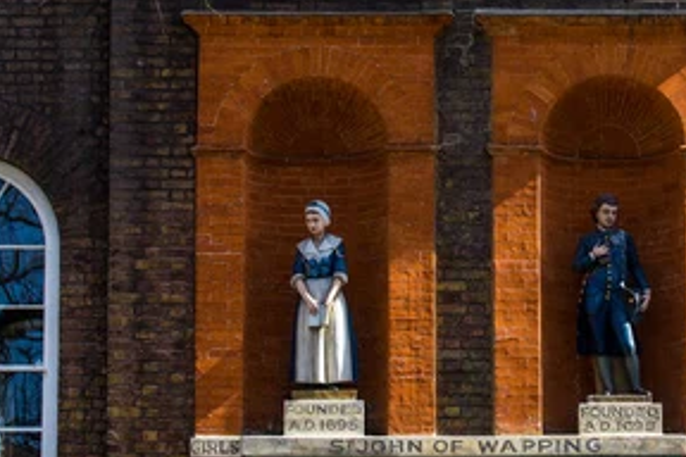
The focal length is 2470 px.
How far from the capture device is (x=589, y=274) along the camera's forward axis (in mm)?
17506

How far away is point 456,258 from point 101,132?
276 centimetres

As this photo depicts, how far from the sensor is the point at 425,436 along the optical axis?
17050mm

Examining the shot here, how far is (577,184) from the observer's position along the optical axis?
18.0 meters

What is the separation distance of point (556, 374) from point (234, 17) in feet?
11.3

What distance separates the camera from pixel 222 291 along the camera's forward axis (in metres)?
17.4

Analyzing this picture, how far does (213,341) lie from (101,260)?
1.12 meters

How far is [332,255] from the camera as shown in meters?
17.3

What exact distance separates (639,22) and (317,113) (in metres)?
2.42

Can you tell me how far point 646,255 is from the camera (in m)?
17.8

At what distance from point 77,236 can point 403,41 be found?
8.98 ft

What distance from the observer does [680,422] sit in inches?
681

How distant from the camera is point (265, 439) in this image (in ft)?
55.9

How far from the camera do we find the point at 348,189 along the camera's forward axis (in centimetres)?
1799

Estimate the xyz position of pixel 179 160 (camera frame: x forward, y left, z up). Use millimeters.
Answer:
(17555, 1156, 482)

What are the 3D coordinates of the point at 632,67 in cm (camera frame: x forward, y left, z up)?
(1750, -206, 115)

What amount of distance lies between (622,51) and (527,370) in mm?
2383

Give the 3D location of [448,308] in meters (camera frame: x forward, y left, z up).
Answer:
(17.32, -0.74, -0.56)
